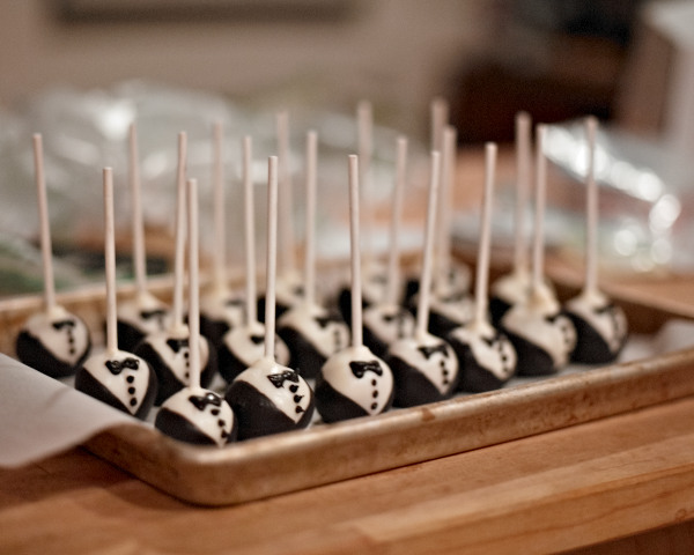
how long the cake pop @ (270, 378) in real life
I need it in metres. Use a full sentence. Physically, the cake pop @ (270, 378) is about 0.132 m in length.
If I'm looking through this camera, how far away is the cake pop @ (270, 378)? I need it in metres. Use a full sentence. In this image, the depth of the cake pop @ (270, 378) is roughly 0.750 m.
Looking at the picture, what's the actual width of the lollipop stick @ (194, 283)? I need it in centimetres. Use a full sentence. The lollipop stick @ (194, 283) is roughly 0.4 cm across.
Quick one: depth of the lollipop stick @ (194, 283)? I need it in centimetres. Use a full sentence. The distance from the camera to the lollipop stick @ (194, 283) is 73.0 cm.
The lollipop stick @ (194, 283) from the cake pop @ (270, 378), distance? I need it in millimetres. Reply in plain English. Straight-line distance, the lollipop stick @ (194, 283) to the cake pop @ (270, 378): 60 mm.
